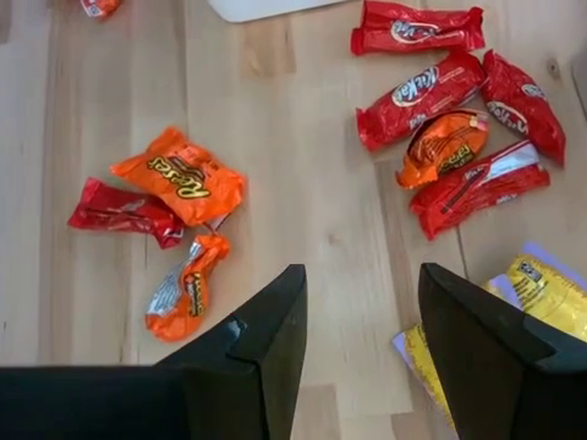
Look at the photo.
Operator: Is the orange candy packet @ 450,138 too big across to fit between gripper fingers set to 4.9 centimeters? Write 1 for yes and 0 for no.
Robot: 0
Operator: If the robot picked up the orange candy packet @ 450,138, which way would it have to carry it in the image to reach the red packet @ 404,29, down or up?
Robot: up
